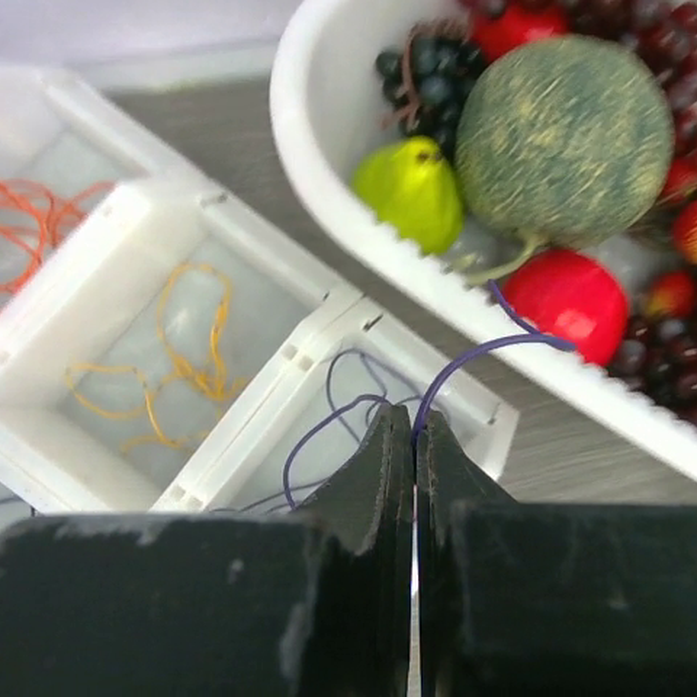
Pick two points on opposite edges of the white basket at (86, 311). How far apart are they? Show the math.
True size ~ 19.2 cm
Opposite edges: (32, 504), (265, 221)
Size in pixels = sqrt((265 - 32)**2 + (504 - 221)**2) = 367 px
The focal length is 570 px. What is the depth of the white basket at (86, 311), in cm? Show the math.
Depth = focal length * true size / size in pixels = 570 * 19.2 / 367 = 29.8 cm
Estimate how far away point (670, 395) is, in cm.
33.3
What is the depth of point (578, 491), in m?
0.378
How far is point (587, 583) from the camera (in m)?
0.032
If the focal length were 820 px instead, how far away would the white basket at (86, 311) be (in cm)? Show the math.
Depth = focal length * true size / size in pixels = 820 * 19.2 / 367 = 42.9 cm
